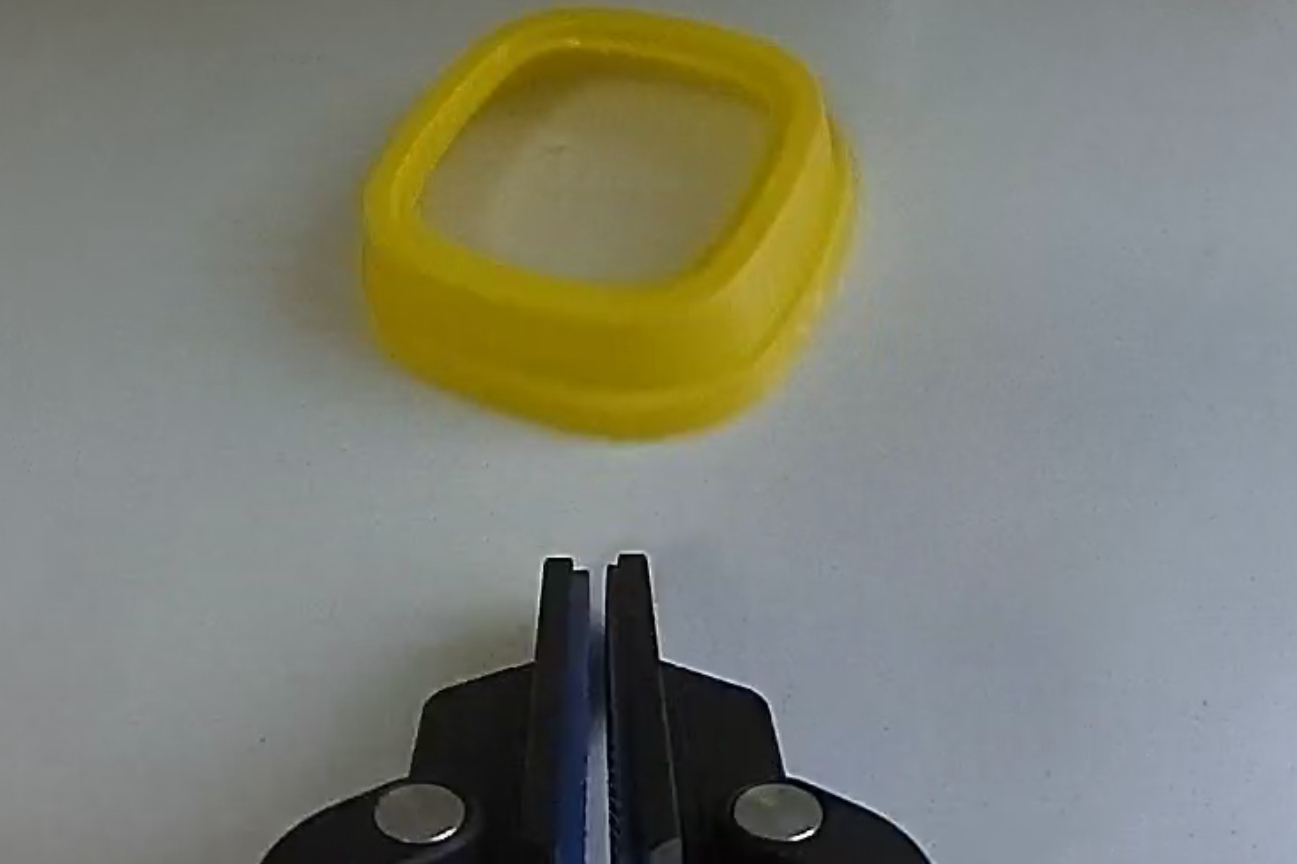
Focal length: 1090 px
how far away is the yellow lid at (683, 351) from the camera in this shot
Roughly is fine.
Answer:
roughly 6 inches
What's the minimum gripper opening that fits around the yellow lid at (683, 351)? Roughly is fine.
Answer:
roughly 3 inches
